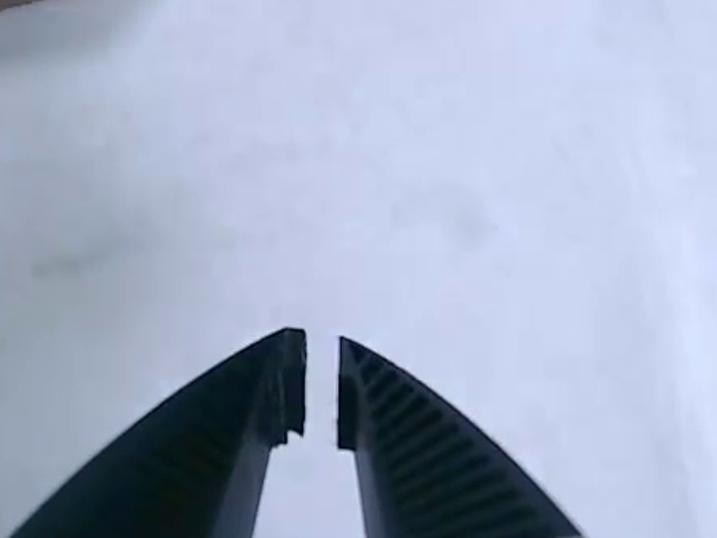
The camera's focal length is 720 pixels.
Question: what depth is the spot at pixel (685, 537) at
I need it in millimeters. A rough figure will do. Number only.
Answer: 236

Question: Let me know the depth of the spot at pixel (120, 134). I need it in millimeters. A rough figure will do. Number only.
Answer: 264

Question: Checking: how far is the spot at pixel (572, 118) from my camera right now, in millimeters? A rough figure will do. Number only.
Answer: 243

Question: What depth would a depth sensor at the camera report for the spot at pixel (150, 48), in millimeters? A rough figure will do. Number only.
Answer: 263

Question: Depth of the spot at pixel (689, 324) from the viewer, in millimeters? A rough figure will do. Number only.
Answer: 237

Question: Say the depth of the spot at pixel (42, 375). I need it in millimeters. A rough figure will do. Number only.
Answer: 266

